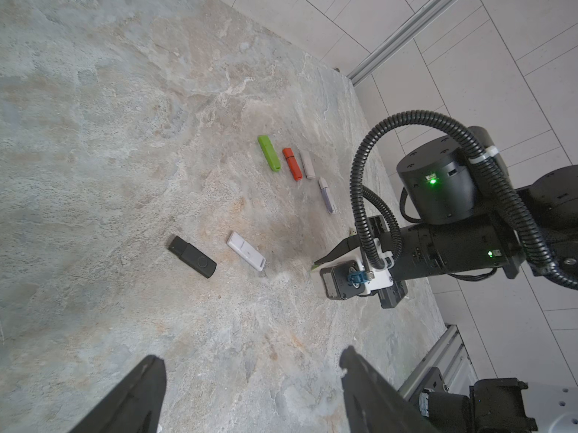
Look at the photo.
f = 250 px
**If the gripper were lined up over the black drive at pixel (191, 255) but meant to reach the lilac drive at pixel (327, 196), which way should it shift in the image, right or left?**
Right.

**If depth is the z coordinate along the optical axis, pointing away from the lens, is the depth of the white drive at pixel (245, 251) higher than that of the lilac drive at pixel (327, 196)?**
No.

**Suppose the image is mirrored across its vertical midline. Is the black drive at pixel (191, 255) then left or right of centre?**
Right.

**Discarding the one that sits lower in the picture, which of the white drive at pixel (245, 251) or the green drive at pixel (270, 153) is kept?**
The green drive.

